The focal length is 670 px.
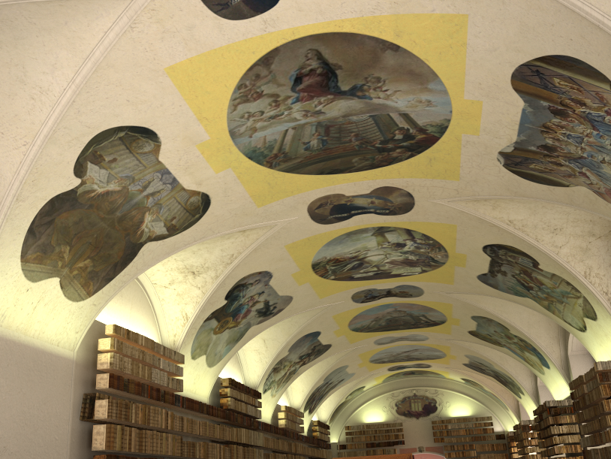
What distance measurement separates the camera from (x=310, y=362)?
1099 inches

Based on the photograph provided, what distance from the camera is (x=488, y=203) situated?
47.8 ft

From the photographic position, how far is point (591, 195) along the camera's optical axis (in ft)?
39.1

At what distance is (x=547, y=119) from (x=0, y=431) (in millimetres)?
9750

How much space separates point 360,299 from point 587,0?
15.7 m

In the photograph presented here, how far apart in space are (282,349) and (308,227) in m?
9.19

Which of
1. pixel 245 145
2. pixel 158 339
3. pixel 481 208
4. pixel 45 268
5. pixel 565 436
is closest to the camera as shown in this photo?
pixel 45 268

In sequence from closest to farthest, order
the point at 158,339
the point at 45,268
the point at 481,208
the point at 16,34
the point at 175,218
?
the point at 16,34
the point at 45,268
the point at 175,218
the point at 481,208
the point at 158,339

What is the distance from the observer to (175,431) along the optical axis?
15908 mm

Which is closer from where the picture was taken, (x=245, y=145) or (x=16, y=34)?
(x=16, y=34)

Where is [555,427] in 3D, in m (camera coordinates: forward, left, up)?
(21.78, -8.06, -6.41)

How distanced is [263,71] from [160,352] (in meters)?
7.84

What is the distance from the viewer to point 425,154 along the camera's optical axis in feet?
41.8

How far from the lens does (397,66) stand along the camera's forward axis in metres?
10.1

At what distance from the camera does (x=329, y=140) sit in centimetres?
1228

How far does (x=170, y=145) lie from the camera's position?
11.1m

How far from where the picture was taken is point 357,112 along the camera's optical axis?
11.4 meters

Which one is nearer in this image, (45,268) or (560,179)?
(45,268)

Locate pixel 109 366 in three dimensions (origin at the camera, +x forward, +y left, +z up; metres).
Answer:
(12.87, 3.81, -2.68)

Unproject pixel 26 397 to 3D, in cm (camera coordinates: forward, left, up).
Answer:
(1090, 462, -279)

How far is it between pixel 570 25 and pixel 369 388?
1363 inches

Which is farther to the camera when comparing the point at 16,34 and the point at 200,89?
the point at 200,89

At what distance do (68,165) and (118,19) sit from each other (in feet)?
8.93
